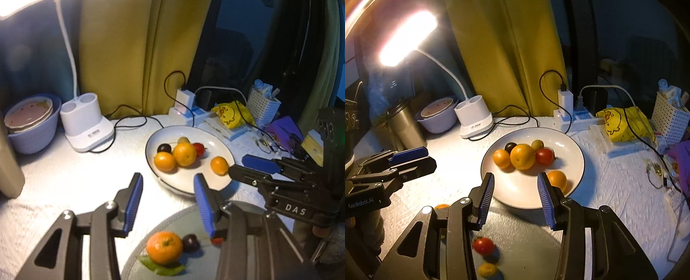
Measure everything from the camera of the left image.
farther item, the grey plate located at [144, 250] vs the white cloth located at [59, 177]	white cloth
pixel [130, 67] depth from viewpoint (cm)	28.1
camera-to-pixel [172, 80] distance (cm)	35.3
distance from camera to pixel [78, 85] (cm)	25.7
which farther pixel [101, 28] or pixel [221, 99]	pixel [221, 99]
